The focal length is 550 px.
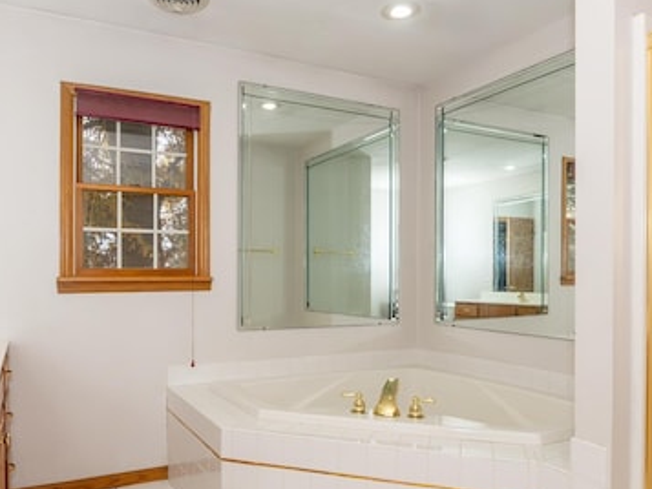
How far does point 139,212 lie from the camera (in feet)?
9.70

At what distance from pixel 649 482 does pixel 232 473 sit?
1433 mm

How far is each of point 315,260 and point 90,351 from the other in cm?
149

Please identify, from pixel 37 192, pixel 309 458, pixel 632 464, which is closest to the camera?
pixel 632 464

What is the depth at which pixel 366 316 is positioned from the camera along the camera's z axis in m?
3.64

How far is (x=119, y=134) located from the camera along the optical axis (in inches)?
116

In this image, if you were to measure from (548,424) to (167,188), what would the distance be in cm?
231

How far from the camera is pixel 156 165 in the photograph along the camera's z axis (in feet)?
9.92

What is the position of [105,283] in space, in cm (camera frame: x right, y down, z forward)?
(-115, 21, 276)

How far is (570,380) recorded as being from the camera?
280 centimetres

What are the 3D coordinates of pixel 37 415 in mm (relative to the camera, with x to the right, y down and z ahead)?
(-1452, 858, 2576)

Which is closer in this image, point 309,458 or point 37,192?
point 309,458

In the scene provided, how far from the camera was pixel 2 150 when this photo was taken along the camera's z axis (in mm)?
2609

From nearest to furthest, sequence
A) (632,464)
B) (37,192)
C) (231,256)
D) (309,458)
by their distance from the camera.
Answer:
(632,464)
(309,458)
(37,192)
(231,256)

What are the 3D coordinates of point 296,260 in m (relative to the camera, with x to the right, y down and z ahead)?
(-0.19, 0.11, 3.46)

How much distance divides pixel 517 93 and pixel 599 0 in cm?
154

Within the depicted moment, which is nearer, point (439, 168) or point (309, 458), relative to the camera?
point (309, 458)

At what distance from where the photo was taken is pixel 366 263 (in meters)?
3.71

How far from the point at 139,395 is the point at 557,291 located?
230 centimetres

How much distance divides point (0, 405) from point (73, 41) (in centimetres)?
185

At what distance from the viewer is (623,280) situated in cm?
169

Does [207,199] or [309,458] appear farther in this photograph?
[207,199]

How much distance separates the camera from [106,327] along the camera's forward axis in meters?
2.78
